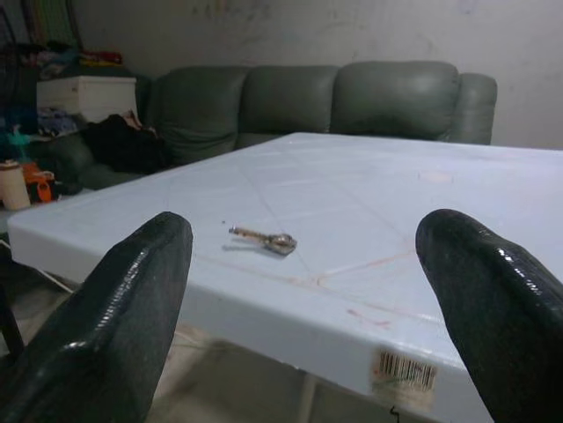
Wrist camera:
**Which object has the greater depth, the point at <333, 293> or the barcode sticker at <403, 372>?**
point at <333, 293>

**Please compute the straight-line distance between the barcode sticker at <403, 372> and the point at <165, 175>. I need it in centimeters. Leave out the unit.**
43.0

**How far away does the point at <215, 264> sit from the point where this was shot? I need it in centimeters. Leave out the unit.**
27.0

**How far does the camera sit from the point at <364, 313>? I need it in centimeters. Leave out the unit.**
21.3

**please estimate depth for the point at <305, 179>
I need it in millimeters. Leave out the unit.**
521

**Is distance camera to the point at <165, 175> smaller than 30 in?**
yes

